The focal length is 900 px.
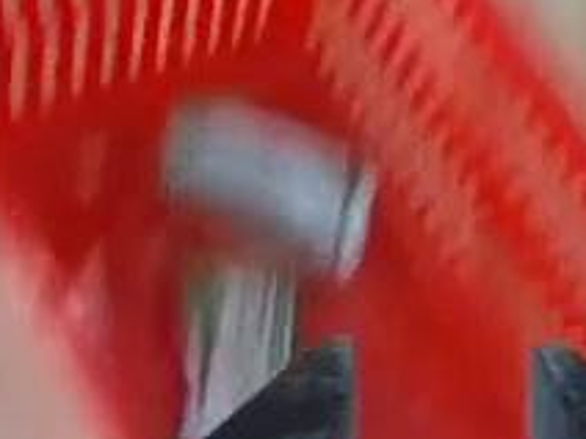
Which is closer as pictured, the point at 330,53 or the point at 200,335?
the point at 200,335

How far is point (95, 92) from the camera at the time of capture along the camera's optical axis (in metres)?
0.21

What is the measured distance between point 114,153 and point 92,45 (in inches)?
0.98

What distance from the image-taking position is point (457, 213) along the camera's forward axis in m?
0.21

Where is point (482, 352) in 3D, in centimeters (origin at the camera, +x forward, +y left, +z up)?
(21.0, -4.5, -3.2)

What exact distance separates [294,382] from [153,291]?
107 mm

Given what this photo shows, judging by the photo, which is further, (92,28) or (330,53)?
(330,53)

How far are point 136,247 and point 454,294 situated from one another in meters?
0.07

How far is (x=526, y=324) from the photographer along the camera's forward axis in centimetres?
20.8

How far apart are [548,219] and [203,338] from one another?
0.08 m

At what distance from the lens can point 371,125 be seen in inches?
8.71

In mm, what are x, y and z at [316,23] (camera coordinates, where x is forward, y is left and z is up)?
(218, -6, 47)

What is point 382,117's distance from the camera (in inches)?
8.63

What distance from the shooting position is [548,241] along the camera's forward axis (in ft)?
0.65

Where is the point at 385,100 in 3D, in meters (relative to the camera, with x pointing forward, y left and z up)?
(0.218, -0.023, 0.029)

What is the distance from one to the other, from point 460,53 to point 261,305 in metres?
0.07

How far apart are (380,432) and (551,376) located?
0.324ft

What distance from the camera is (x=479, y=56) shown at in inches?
7.81

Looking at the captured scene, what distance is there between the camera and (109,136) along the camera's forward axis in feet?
0.68

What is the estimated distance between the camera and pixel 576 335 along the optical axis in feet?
0.66
